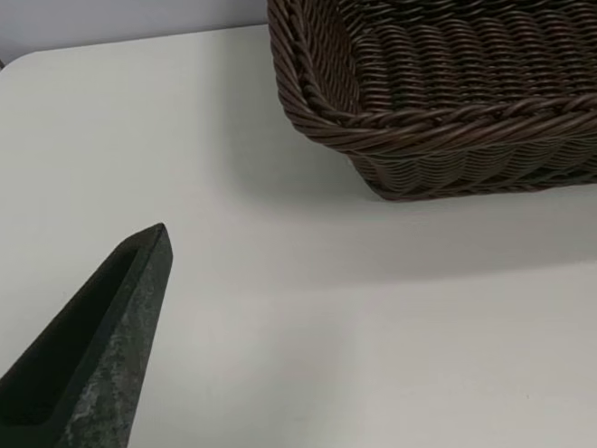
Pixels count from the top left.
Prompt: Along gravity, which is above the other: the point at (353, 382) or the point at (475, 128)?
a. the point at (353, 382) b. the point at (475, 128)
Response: b. the point at (475, 128)

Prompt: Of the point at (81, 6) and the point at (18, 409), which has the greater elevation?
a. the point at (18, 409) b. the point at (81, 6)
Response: a. the point at (18, 409)

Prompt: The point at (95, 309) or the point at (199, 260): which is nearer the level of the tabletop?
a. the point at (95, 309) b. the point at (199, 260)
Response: b. the point at (199, 260)

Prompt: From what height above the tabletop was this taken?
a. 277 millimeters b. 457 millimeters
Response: a. 277 millimeters

